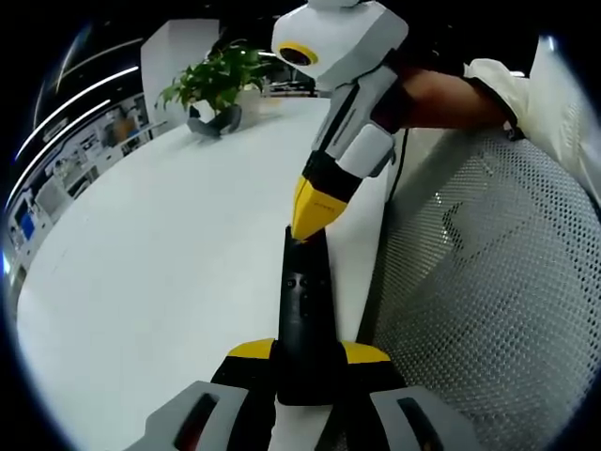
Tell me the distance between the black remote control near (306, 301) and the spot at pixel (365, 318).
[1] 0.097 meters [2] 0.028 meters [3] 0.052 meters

3

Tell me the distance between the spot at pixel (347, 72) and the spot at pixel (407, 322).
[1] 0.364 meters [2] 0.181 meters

2

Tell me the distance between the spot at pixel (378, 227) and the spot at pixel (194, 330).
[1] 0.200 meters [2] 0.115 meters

1

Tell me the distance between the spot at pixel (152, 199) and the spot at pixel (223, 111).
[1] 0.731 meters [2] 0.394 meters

2

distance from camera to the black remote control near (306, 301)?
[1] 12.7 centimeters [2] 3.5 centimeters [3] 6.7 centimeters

1

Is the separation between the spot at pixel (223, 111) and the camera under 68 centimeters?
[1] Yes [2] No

1

